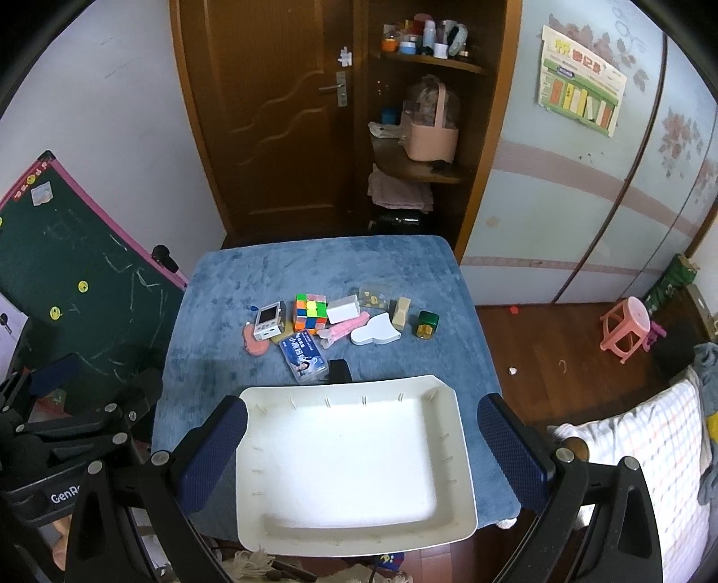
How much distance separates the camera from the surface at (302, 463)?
0.37 m
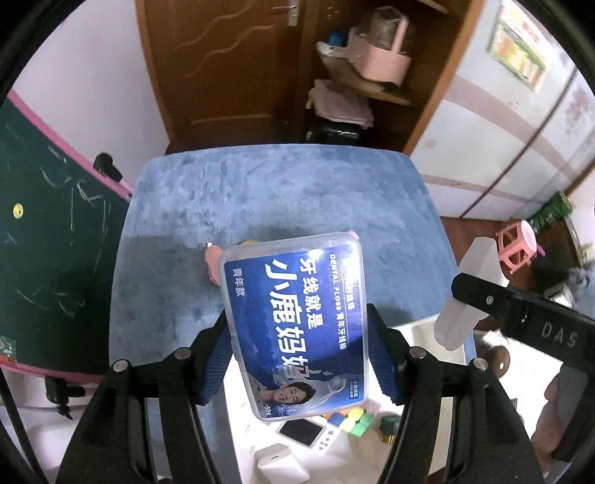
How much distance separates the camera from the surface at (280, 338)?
0.09 m
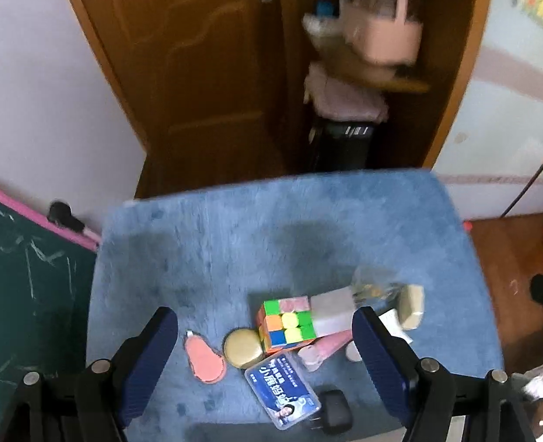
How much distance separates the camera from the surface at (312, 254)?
0.37 m
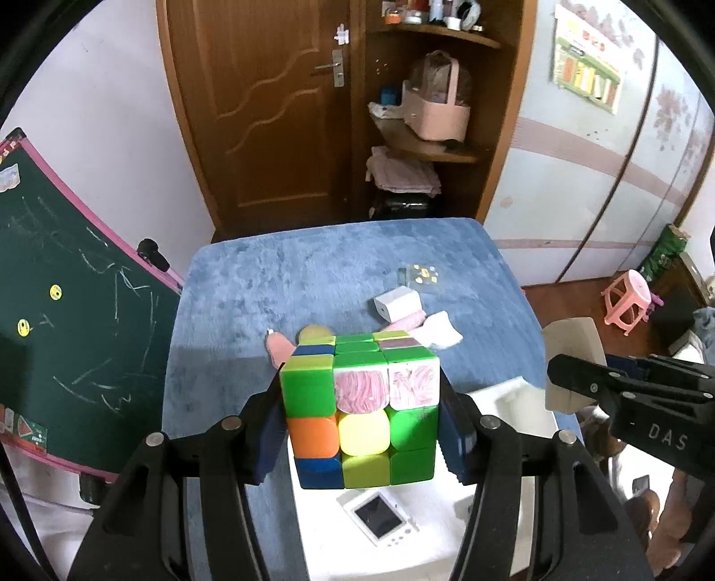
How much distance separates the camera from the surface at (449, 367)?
0.37 m
